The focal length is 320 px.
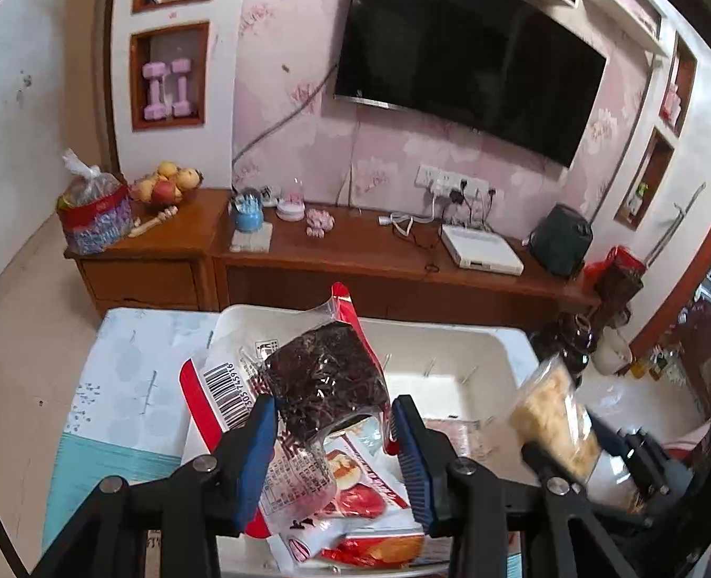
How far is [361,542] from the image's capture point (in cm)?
19.2

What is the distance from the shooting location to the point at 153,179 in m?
0.839

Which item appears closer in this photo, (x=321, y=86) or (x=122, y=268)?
(x=122, y=268)

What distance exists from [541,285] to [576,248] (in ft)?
0.922

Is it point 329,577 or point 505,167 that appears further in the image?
point 505,167

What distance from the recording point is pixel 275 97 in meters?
0.987

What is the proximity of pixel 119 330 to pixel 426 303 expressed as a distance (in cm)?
100.7

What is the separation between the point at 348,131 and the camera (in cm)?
111.1

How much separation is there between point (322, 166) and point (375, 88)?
0.376m

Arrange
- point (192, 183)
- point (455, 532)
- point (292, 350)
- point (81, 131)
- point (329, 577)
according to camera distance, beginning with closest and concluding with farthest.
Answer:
point (455, 532)
point (292, 350)
point (329, 577)
point (192, 183)
point (81, 131)

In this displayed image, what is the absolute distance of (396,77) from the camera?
93.5 cm

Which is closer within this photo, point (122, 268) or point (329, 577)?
point (329, 577)

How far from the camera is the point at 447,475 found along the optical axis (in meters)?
0.072

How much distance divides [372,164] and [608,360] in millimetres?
1648

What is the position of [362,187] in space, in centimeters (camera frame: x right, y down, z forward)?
(3.3, -41.4, 128.0)

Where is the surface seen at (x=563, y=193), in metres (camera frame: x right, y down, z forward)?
(1.045, -0.504, 1.341)

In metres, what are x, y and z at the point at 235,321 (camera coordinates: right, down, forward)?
(-0.120, 0.031, 0.309)

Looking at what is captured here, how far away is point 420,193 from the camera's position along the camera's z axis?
1323mm

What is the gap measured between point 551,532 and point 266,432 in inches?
3.55

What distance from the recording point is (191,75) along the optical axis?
0.827 m

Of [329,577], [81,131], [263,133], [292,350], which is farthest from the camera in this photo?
[81,131]

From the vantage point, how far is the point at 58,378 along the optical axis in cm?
82.0

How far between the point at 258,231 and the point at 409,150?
0.653 m
